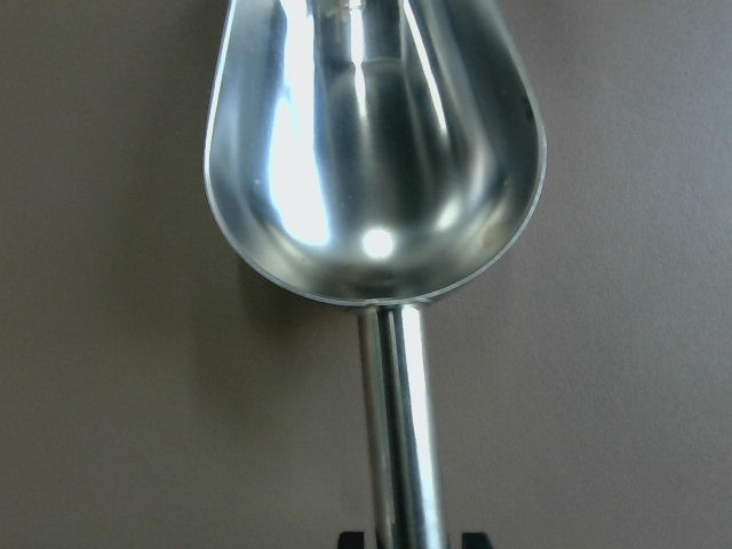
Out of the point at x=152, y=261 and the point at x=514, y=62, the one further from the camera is the point at x=152, y=261.
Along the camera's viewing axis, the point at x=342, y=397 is 0.19 meters out.
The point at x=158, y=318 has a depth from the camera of 0.19 meters.
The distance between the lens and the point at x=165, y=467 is 0.19 meters.
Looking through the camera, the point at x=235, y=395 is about 0.19 meters away.
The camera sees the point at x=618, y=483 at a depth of 0.18 meters.
